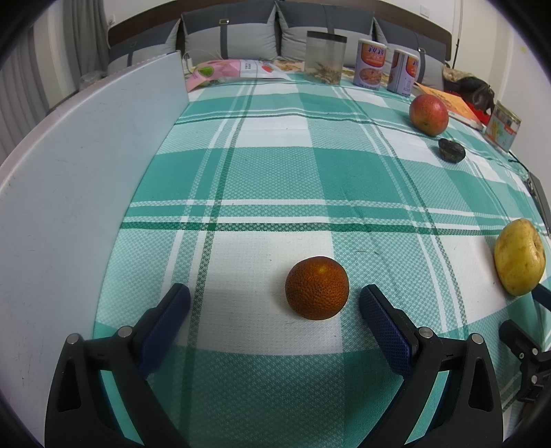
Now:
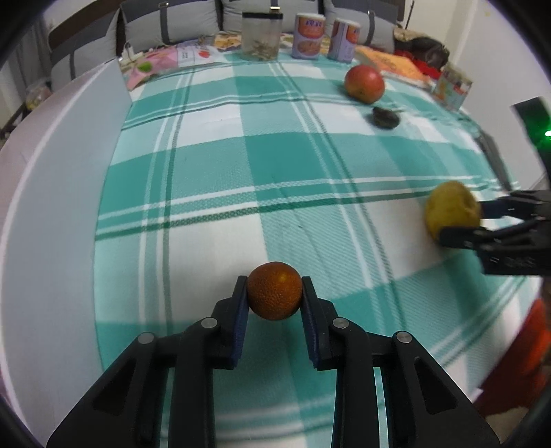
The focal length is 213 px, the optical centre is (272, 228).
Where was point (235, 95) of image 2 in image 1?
[301, 109]
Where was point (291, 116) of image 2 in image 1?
[361, 137]
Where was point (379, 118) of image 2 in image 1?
[445, 150]
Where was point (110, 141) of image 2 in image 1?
[161, 130]
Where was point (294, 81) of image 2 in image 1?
[360, 106]
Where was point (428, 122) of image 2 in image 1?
[485, 161]
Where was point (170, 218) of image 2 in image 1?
[218, 219]
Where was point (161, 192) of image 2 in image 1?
[211, 189]
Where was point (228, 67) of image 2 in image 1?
[291, 84]
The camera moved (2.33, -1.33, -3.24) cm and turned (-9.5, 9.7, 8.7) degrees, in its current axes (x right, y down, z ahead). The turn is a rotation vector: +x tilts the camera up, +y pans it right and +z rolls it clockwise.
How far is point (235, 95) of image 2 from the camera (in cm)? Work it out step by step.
In image 1: (301, 109)
Lens distortion: too large to triangulate
Estimated depth: about 25.9 cm
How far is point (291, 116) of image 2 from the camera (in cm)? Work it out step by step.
In image 1: (361, 137)
Lens distortion: too large to triangulate
Estimated depth: about 23.7 cm
